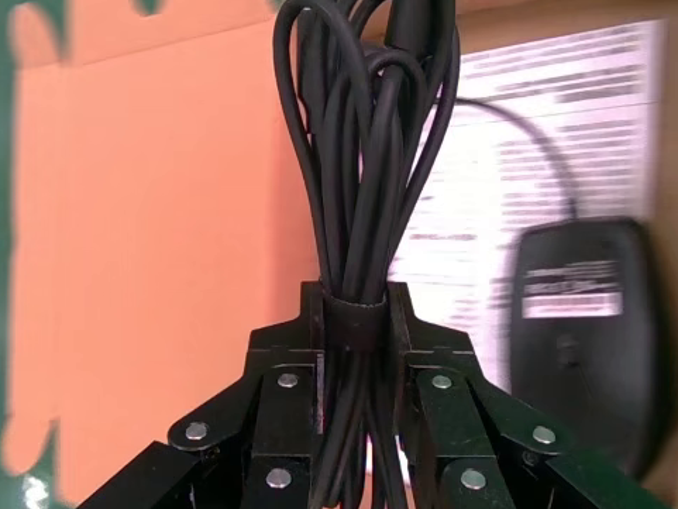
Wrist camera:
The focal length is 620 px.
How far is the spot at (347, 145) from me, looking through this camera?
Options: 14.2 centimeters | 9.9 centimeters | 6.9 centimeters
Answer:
14.2 centimeters
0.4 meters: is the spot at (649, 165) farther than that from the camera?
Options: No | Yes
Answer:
No
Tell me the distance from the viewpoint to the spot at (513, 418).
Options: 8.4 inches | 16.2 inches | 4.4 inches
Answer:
4.4 inches
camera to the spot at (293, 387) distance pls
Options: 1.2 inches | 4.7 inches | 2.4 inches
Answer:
4.7 inches
